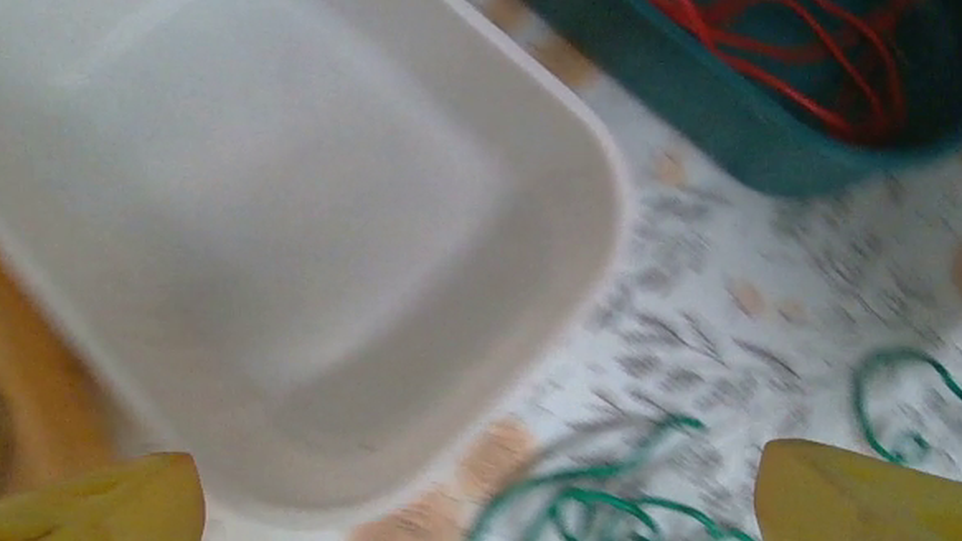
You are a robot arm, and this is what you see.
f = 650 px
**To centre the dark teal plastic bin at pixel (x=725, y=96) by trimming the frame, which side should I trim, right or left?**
left

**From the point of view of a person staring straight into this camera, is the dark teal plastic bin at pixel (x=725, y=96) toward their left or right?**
left

